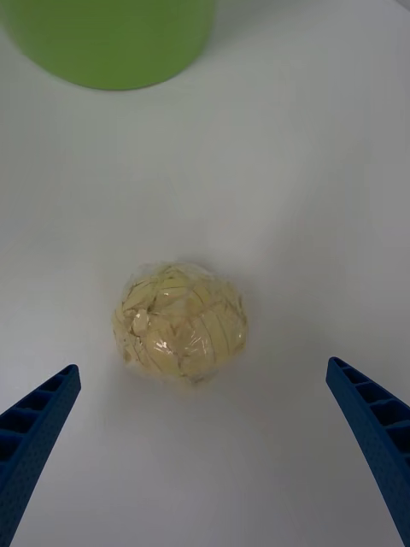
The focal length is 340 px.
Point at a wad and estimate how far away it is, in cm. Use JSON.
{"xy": [181, 322], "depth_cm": 14.6}
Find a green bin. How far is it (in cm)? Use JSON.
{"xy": [112, 38], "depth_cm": 17.9}
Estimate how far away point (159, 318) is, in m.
0.147
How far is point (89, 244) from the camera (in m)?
0.201
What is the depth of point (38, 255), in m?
0.196
